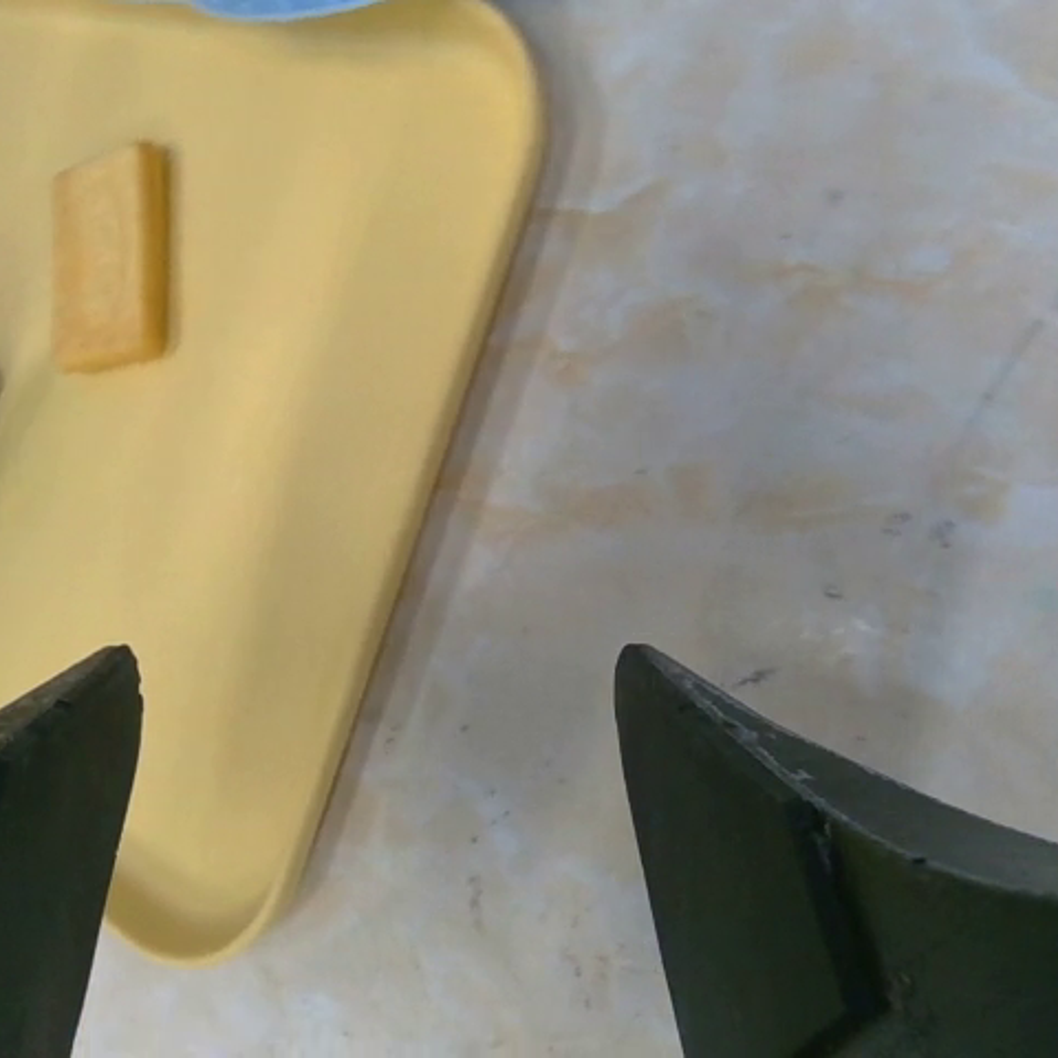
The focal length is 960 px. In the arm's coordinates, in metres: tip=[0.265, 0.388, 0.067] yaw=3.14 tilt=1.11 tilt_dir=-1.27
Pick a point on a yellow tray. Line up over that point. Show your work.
Yellow tray: pixel (179, 516)
Spot straight below the gripper: (512, 672)
Error right in the picture ≈ -0.087 m
Error up in the picture ≈ 0.038 m
Picture right, in the arm's axes = (cos(yaw), sin(yaw)) = (cos(3.14), sin(3.14)) = (-1.000, 0.002)
Picture up, in the arm's axes = (-sin(yaw), cos(yaw)) = (-0.002, -1.000)
Move = error right × picture right + error up × picture up = -0.087 × (-1.000, 0.002) + 0.038 × (-0.002, -1.000) = (0.087, -0.038) m
Goal = tip + move = (0.265, 0.388) + (0.087, -0.038) = (0.352, 0.350) m
Length of the move = √(0.087² + (-0.038)²) = 0.095 m
Lined up to begin with (within 0.02 m)? 0.095 ≥ 0.02, so no
